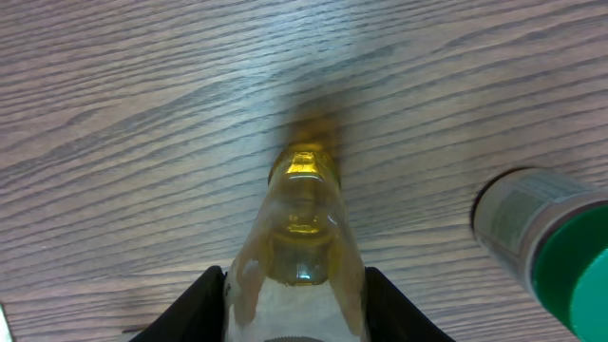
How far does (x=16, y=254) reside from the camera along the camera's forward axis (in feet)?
0.738

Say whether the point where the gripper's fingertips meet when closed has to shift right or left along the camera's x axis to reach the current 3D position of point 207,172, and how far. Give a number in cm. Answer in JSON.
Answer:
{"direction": "left", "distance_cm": 6.2}

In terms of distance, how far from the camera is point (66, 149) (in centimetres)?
20.2

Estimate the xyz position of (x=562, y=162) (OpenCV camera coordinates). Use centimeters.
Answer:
(16.7, -0.4, 19.5)

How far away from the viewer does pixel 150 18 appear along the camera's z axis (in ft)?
0.588

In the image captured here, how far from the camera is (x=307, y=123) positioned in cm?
19.3

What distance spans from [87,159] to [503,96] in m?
0.268

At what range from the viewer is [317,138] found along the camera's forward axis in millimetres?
195

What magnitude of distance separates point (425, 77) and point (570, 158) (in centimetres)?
10.9

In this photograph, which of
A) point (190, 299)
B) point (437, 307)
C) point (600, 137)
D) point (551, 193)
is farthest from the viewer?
point (437, 307)

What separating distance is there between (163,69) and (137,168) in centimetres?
6.8

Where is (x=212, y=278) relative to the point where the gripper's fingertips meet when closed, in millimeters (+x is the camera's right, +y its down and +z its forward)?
(-23, -6, -14)

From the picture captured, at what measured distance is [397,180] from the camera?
0.661ft

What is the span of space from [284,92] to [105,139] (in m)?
0.121

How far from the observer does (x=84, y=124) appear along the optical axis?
19.8 centimetres

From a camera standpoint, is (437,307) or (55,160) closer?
(55,160)

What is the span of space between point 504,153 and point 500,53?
0.201 ft

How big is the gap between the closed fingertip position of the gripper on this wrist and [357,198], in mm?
118

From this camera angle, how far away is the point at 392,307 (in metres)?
0.068

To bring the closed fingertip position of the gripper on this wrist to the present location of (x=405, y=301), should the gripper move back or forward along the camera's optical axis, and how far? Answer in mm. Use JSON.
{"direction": "back", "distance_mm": 26}

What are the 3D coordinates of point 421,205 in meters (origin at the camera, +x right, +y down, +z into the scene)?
(0.080, 0.024, 0.205)

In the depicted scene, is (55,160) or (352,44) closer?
(352,44)

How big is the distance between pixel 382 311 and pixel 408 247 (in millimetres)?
153

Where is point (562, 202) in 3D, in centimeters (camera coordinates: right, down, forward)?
(12.7, 1.6, 14.8)

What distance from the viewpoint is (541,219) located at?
5.90 inches

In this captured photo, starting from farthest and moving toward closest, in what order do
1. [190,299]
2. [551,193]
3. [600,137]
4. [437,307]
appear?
[437,307] > [600,137] > [551,193] > [190,299]

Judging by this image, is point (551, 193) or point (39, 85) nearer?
point (551, 193)
